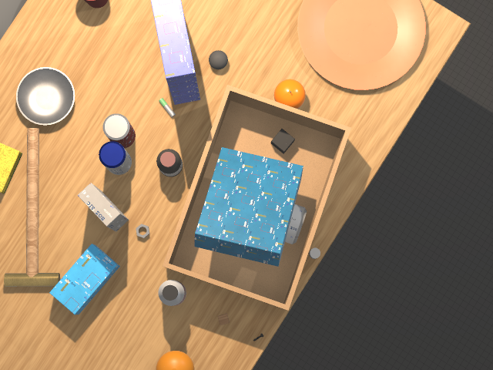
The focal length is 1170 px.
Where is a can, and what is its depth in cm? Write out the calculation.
Position in the image: (119, 129)
Edge pixels: (108, 138), (129, 124)
Apparent size = sqrt((129 - 108)^2 + (138 - 124)^2) = 25 px
Real size ≈ 5.1 cm
Depth = focal length * real size / apparent size = 1170 * 5.1 / 25 = 238.7 cm
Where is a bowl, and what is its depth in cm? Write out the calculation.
Position in the image: (45, 95)
Edge pixels: (16, 95), (74, 95)
Apparent size = 74 - 16 = 58 px
Real size ≈ 11.8 cm
Depth = focal length * real size / apparent size = 1170 * 11.8 / 58 = 238.0 cm
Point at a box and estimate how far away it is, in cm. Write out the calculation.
Position in the image: (249, 206)
Edge pixels: (235, 255), (260, 155)
Apparent size = sqrt((260 - 235)^2 + (255 - 155)^2) = 103 px
Real size ≈ 21.4 cm
Depth = focal length * real size / apparent size = 1170 * 21.4 / 103 = 243.1 cm
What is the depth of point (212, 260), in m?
2.40
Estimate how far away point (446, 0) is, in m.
3.36
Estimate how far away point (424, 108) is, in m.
3.33
